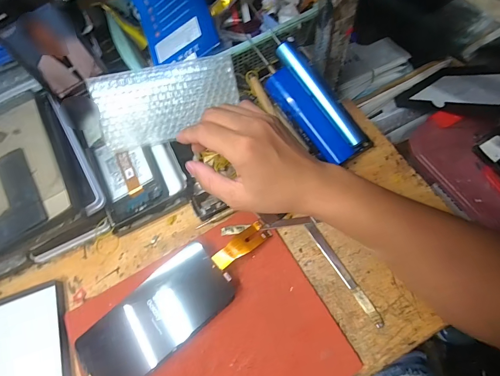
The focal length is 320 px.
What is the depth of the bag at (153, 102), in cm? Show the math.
Edge pixels: (99, 117), (237, 87)
Actual size ≈ 17.3 cm
Size in the image = sqrt((237 - 99)^2 + (117 - 87)^2) = 141 px
Depth = focal length * actual size / size in the image = 320 * 17.3 / 141 = 39.3 cm
